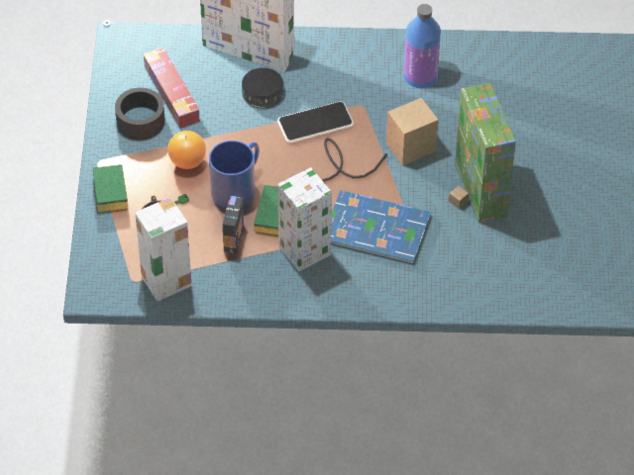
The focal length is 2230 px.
### So is pixel (x=347, y=208) further from the camera than 9 m, would you say? Yes or no?
no

### What's the depth of the bottle at (x=422, y=48) in this frame? Reply in plain English.
The depth of the bottle at (x=422, y=48) is 4.43 m.

### how far between the box at (x=484, y=151) and the bottle at (x=422, y=48)
Reply in plain English.
As the crow flies, the box at (x=484, y=151) to the bottle at (x=422, y=48) is 0.37 m.

### How far is it from pixel (x=262, y=93) over to pixel (x=278, y=244)? Reply in plain English.
As the crow flies, pixel (x=262, y=93) to pixel (x=278, y=244) is 0.37 m.

### Please report the distance between the lens and the box at (x=484, y=151). Reply in plain English.
Along the camera's viewing axis, the box at (x=484, y=151) is 4.15 m out.

### I want to know how far pixel (x=243, y=83) is from the camera. Reply in plain English.
The scene depth at pixel (x=243, y=83) is 4.49 m.

### What's the spatial distance between pixel (x=350, y=60) and pixel (x=347, y=208)? Reply in plain English.
Measured in 3D, the distance from pixel (x=350, y=60) to pixel (x=347, y=208) is 0.40 m.

### the depth at pixel (x=334, y=164)? Reply in plain English.
The depth of pixel (x=334, y=164) is 4.39 m.

